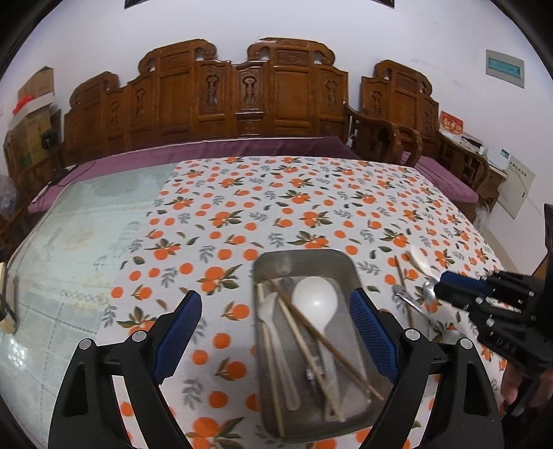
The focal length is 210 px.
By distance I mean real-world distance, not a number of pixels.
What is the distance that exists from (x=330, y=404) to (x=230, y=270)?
0.219m

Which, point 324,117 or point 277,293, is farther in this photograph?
point 324,117

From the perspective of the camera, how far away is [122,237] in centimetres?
33.6

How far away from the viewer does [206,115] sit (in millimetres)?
1049

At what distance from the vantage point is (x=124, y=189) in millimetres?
471

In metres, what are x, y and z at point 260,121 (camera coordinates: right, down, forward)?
(-0.093, -0.653, 1.100)

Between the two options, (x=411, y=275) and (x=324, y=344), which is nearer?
(x=324, y=344)

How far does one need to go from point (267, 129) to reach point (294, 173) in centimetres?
74.9

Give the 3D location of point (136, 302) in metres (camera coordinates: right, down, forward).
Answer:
(-0.196, 0.095, 0.240)

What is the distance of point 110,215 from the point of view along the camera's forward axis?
389mm

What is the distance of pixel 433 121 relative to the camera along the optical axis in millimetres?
1105

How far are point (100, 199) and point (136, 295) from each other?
39.5cm

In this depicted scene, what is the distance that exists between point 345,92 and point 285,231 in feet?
3.872

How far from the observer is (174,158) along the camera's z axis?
90.2 cm

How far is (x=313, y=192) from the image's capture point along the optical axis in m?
0.466

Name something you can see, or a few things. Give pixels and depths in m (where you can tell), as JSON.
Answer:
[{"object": "metal tray", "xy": [308, 256], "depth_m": 0.264}, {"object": "cloth", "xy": [277, 193], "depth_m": 0.452}, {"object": "metal spoon", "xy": [430, 290]}, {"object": "large white spoon", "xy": [315, 299], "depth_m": 0.242}, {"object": "wooden armchair", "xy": [380, 135], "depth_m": 0.785}, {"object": "carved wooden bench", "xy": [242, 93], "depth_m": 1.016}]

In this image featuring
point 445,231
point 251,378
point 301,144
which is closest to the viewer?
point 251,378

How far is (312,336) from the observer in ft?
0.709
